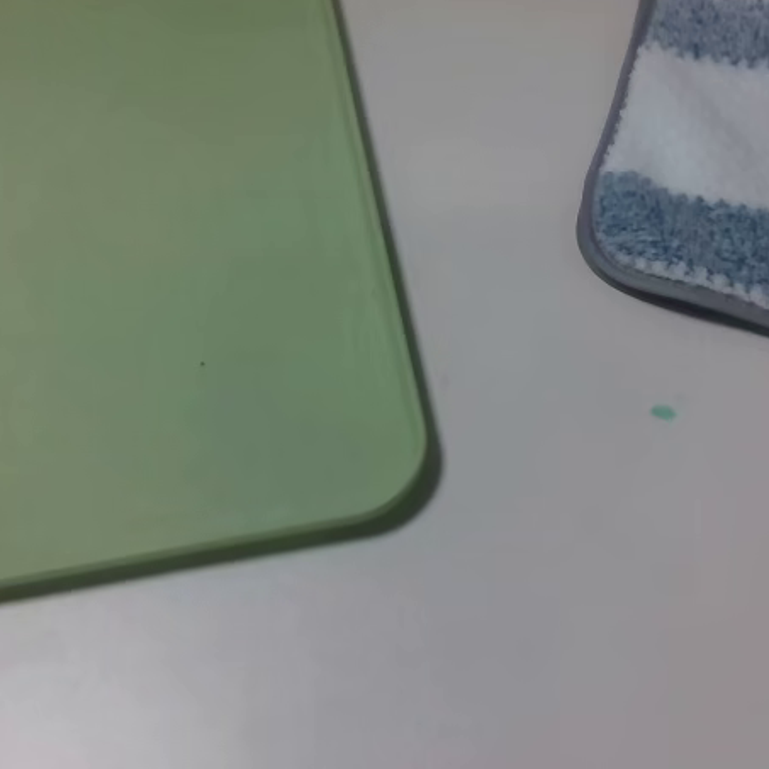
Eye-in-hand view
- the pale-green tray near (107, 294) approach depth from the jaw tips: 330 mm.
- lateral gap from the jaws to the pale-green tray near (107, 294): 109 mm left.
